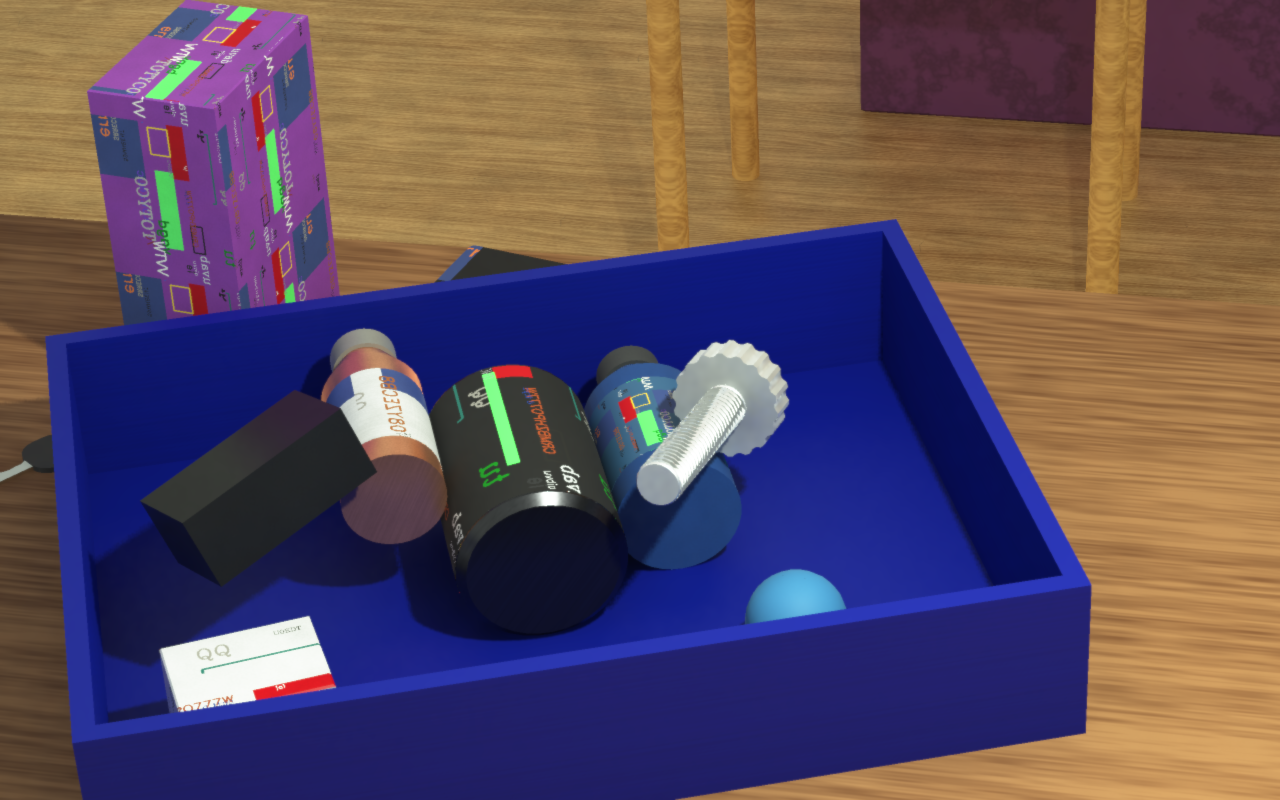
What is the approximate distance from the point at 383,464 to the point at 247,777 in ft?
0.563

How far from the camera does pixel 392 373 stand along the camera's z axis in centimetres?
139.0

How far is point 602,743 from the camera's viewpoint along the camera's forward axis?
1.241m

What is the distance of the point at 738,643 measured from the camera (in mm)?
1227

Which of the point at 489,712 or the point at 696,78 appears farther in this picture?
the point at 696,78

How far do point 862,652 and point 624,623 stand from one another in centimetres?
15.0

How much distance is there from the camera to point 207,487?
4.256ft

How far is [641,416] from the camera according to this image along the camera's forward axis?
1393 mm

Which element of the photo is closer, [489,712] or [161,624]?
[489,712]

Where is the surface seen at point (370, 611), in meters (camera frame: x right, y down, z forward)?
(-0.117, 0.092, 1.373)

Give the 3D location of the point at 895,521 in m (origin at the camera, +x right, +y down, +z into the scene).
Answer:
(0.114, 0.054, 1.411)

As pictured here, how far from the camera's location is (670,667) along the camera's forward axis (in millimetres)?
1227

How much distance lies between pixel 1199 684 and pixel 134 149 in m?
0.534

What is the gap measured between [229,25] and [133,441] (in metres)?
0.200

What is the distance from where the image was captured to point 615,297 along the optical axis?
1476 millimetres

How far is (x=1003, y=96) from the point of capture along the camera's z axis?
325.9cm

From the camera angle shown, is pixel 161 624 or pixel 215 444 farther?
pixel 215 444
